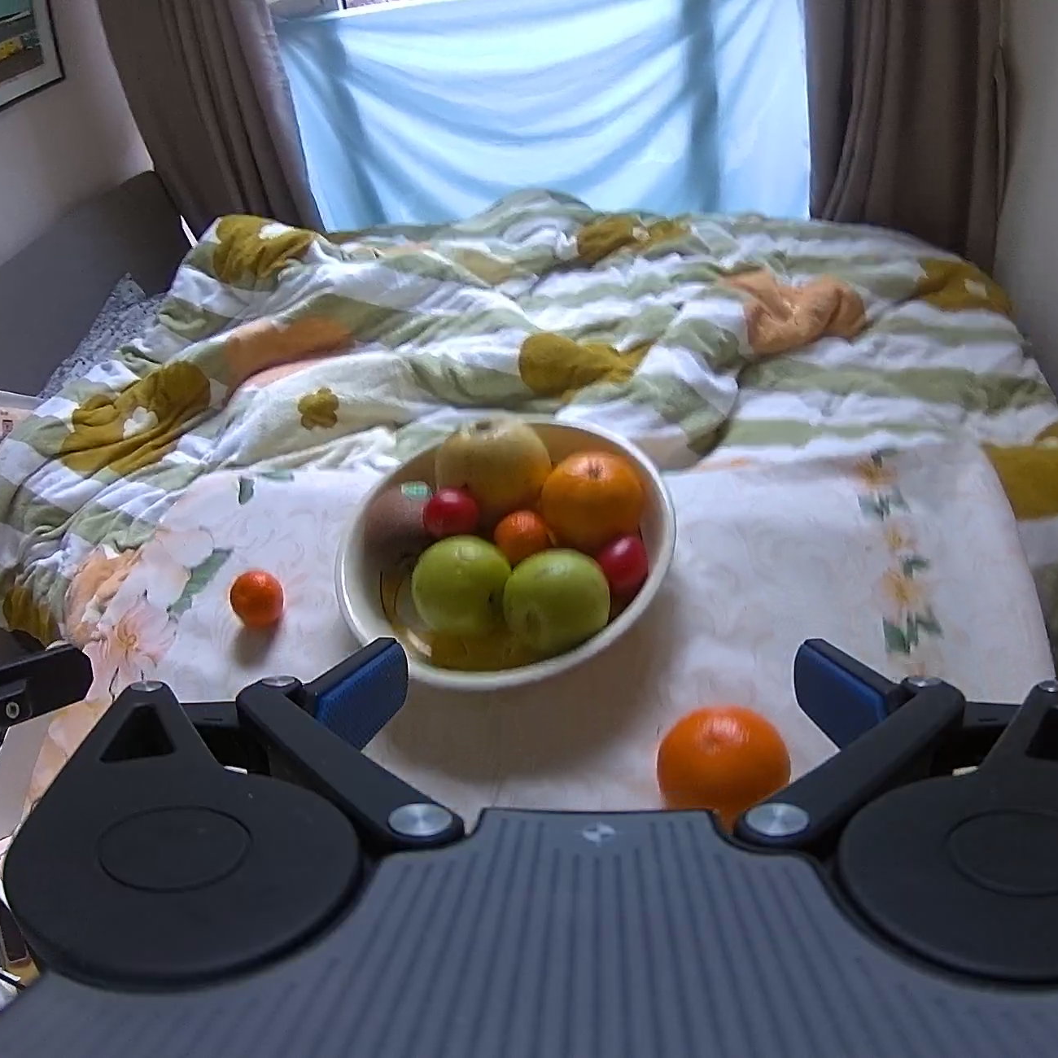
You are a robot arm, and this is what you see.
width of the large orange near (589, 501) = 5.7cm
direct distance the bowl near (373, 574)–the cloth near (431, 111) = 142.0cm
